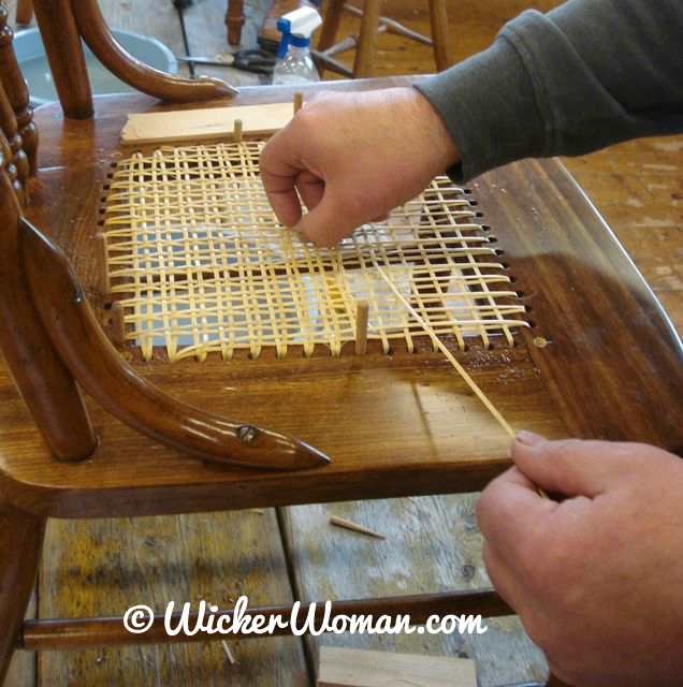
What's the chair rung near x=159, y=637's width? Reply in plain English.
My estimate is 2.1 centimetres.
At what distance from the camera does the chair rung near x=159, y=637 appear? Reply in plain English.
I'd say 100.9 centimetres.
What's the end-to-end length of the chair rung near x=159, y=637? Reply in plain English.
It's 39.0 centimetres long.
